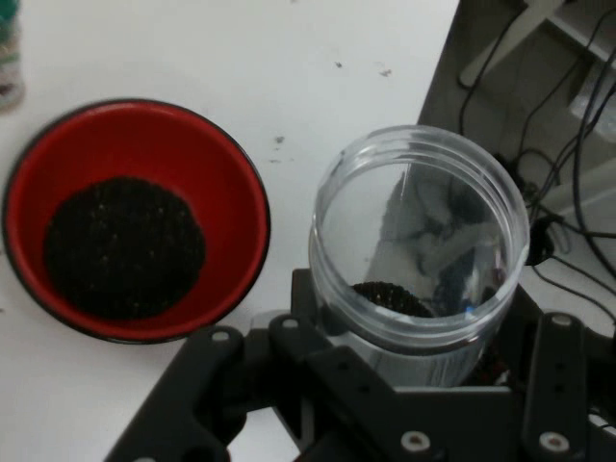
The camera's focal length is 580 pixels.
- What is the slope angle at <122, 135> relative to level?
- 68 deg
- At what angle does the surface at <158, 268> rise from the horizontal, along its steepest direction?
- 24 deg
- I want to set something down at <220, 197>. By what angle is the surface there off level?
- 68 deg
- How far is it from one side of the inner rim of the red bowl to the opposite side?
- 5.6 in
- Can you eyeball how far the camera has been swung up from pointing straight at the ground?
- 28 deg
